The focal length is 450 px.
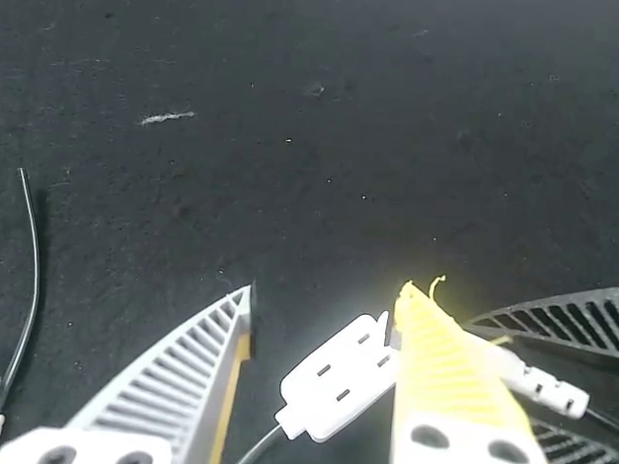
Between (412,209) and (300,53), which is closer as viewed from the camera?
(412,209)

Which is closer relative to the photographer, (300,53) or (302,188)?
(302,188)

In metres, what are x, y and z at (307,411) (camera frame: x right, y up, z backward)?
(-0.001, -0.070, -0.177)

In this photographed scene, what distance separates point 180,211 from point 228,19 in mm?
192

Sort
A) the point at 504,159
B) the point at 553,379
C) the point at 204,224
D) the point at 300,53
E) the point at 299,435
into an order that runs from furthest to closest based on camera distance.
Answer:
the point at 300,53
the point at 504,159
the point at 204,224
the point at 299,435
the point at 553,379

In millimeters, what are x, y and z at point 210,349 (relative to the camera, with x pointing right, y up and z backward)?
(-21, -25, -96)

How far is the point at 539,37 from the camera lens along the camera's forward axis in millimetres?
355

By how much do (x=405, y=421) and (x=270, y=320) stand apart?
14.5 cm

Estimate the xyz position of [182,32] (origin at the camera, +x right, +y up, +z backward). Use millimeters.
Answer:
(-98, 154, -343)

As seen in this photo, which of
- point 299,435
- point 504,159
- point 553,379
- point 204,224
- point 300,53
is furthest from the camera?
point 300,53

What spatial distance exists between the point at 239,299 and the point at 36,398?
134 mm

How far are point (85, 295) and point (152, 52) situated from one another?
0.646 feet

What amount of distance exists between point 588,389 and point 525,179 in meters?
0.183

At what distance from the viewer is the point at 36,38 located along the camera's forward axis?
33.1cm

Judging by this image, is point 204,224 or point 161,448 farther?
point 204,224

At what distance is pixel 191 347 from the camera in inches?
3.78

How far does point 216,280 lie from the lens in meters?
0.225

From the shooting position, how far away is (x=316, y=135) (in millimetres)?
287

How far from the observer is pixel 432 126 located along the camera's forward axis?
29.5 cm

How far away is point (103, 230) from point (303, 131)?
134 mm

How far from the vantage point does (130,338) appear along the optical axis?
206mm

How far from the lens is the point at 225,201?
0.830 ft

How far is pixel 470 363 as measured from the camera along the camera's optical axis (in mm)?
89
